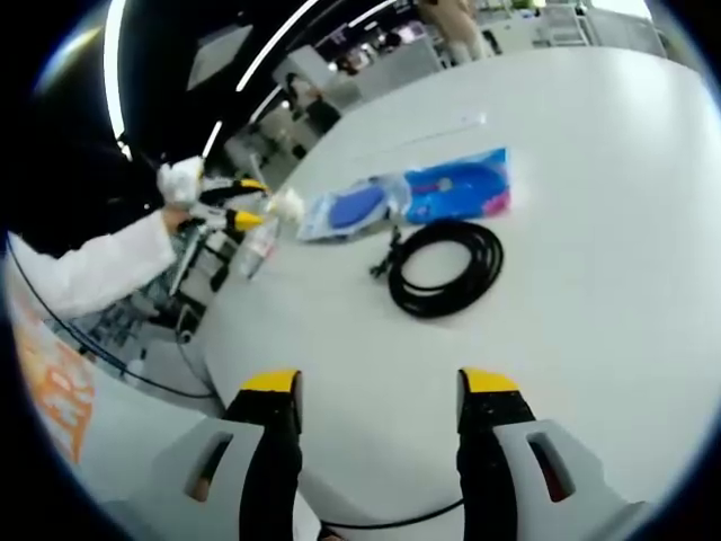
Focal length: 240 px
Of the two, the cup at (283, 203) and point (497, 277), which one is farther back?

The cup at (283, 203).

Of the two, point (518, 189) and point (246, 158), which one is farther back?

Point (246, 158).

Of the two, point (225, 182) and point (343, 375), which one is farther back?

Point (225, 182).

